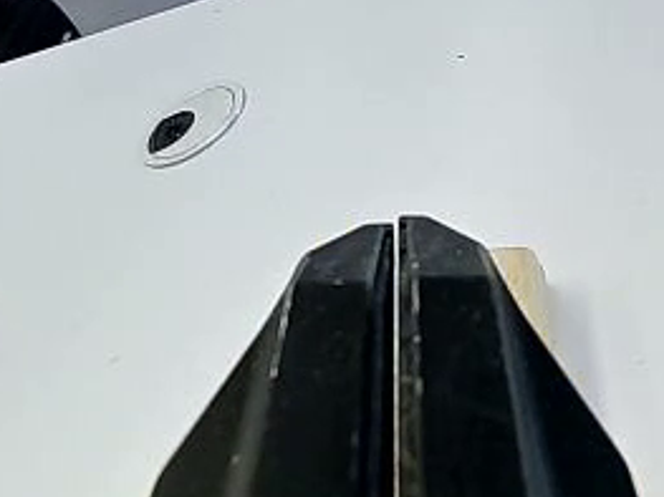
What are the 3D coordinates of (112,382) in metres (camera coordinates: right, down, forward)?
(-0.076, 0.046, 0.274)

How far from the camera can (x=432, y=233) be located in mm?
88

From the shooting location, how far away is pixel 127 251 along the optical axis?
1.077 feet

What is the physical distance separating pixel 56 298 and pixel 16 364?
0.107ft

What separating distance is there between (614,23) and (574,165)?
7.1cm

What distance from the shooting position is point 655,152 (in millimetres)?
221

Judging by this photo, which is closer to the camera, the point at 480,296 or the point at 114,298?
the point at 480,296

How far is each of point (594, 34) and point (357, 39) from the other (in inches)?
4.69

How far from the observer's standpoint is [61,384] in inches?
11.30

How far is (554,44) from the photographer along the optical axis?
27.9 centimetres

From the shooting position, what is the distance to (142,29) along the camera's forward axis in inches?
19.61

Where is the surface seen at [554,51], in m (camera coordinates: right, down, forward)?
(0.082, -0.073, 0.276)

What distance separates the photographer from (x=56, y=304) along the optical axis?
1.076ft

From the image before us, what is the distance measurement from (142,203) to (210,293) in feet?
0.29

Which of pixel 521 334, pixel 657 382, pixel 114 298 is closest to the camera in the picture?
pixel 521 334

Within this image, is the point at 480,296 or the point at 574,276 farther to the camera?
the point at 574,276

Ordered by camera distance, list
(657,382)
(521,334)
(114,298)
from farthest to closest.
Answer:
(114,298) > (657,382) > (521,334)

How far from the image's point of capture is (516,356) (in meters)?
0.07

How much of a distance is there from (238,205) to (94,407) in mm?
93

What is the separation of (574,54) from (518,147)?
47 mm

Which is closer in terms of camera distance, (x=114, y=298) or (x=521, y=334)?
(x=521, y=334)

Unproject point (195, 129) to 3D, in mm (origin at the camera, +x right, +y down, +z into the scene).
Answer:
(-65, -58, 370)

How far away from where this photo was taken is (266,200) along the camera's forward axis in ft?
0.99
